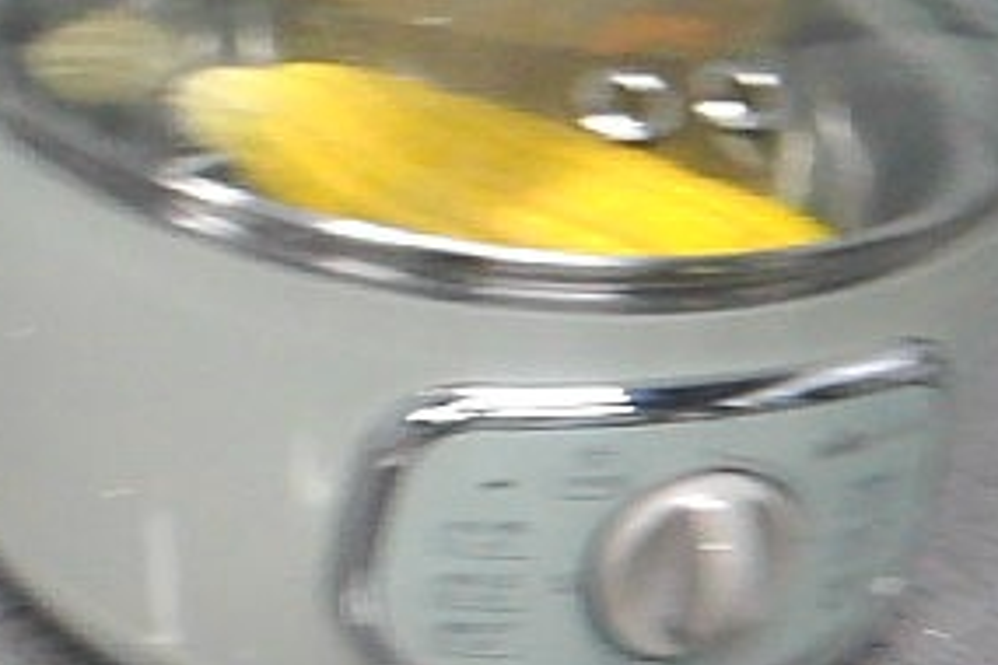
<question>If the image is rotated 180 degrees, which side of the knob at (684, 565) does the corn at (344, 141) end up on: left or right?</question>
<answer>right</answer>
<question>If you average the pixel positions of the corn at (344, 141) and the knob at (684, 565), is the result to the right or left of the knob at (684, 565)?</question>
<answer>left</answer>
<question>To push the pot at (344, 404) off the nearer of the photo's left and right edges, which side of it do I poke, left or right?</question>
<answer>right</answer>
